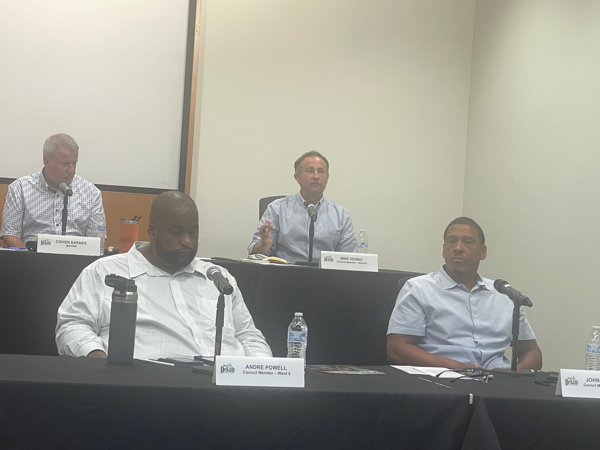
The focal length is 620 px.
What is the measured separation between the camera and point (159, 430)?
49.7 inches

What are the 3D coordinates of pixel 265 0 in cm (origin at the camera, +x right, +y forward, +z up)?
(-28, 507, 183)

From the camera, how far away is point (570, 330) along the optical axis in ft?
12.2

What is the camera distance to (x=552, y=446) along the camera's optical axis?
1.44 meters

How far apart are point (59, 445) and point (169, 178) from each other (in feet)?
12.4

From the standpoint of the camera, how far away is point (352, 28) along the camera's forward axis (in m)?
5.20

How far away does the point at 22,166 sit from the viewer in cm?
466

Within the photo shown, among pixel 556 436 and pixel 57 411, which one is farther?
pixel 556 436

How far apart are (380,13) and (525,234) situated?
225 centimetres

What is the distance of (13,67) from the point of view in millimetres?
4672

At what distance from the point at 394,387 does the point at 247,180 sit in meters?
3.74

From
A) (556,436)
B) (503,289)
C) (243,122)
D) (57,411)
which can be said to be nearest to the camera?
(57,411)

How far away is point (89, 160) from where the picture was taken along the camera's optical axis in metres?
4.77

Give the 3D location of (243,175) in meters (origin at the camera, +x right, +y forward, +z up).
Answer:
(-0.46, 5.05, 0.40)

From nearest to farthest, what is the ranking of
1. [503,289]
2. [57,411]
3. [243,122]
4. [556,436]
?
[57,411]
[556,436]
[503,289]
[243,122]

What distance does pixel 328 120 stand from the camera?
5.18 metres

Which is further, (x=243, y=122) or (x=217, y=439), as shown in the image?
(x=243, y=122)

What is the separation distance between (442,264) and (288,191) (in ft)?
4.97

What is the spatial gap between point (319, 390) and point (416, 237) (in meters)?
4.11

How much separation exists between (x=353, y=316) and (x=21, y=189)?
2247mm

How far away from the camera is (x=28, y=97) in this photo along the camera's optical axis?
15.4 feet

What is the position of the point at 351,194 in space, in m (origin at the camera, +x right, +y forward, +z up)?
(0.44, 5.23, 0.26)

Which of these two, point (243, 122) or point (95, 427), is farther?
point (243, 122)
